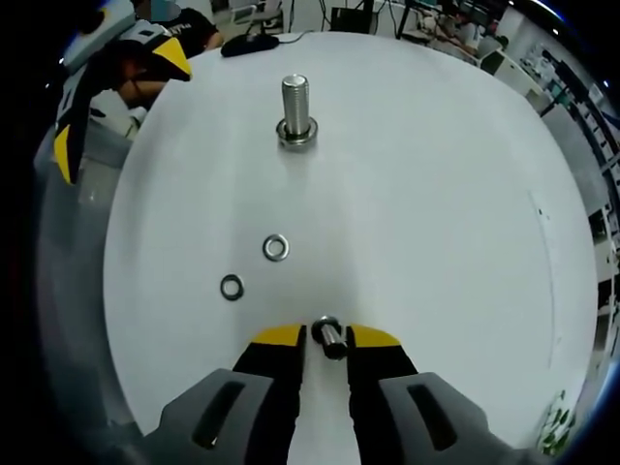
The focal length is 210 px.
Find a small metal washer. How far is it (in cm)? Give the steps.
Location: (276, 237)
Endpoints: (276, 234), (276, 261)
Size in the image = 261 - 234 = 27 px
Real size: about 1.9 cm
Depth = focal length * real size / size in the image = 210 * 1.9 / 27 = 14.8 cm
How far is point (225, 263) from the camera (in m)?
0.141
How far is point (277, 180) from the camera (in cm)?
16.0
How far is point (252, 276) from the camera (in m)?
0.139
